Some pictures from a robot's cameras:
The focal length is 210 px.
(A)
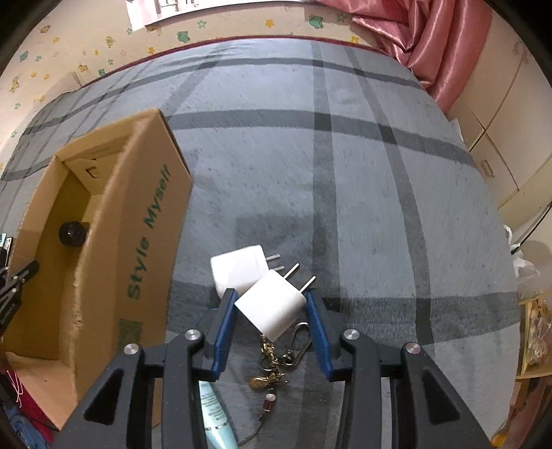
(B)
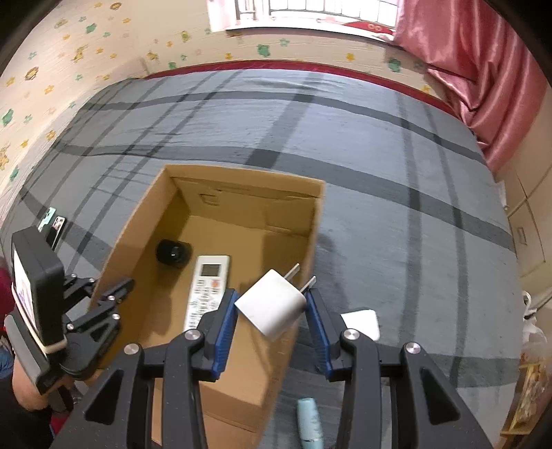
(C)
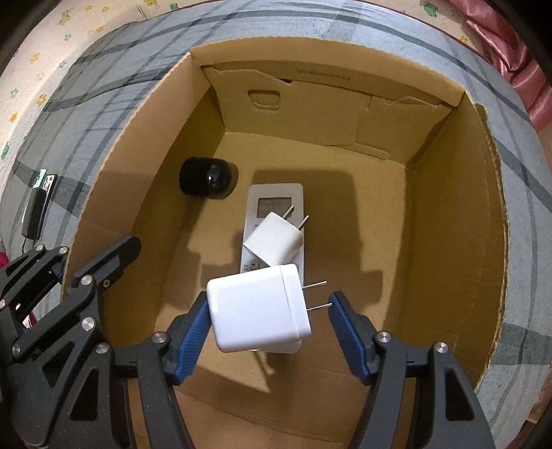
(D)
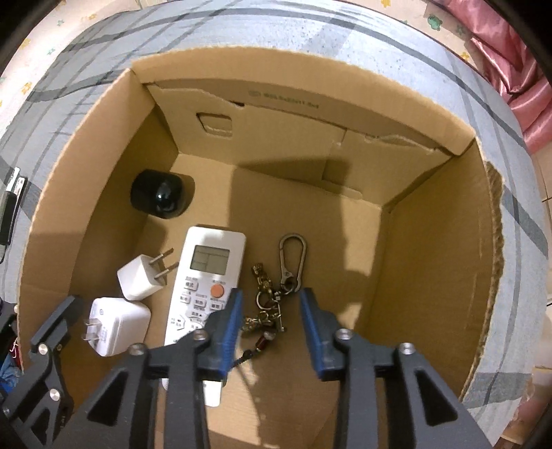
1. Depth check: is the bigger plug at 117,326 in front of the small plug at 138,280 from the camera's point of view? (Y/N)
Y
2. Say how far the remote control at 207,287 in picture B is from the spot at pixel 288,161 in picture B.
27.2 cm
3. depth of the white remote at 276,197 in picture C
17.4 cm
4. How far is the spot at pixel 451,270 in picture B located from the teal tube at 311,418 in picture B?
31.5 cm
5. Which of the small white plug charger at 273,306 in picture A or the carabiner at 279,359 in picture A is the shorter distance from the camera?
the small white plug charger
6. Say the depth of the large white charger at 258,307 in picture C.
10.2 cm
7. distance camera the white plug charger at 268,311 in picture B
10.2 cm
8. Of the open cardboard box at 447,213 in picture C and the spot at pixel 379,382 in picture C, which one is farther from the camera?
the open cardboard box at 447,213 in picture C
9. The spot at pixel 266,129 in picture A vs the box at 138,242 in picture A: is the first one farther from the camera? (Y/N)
Y
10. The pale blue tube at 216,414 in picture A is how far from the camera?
13.4 cm
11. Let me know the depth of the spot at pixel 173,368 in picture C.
6.3 cm
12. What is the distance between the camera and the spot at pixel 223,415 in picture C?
14.7 cm
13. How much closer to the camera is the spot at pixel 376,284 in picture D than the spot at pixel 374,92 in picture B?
37.3 cm
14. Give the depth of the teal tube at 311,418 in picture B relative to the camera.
17.7 cm
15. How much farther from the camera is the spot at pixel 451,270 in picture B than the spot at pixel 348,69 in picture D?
19.6 cm
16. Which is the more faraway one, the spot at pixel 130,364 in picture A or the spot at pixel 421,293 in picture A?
the spot at pixel 421,293 in picture A
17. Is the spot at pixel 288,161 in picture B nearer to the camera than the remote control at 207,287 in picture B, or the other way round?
the remote control at 207,287 in picture B
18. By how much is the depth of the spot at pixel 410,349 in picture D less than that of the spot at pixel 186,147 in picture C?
9.6 cm
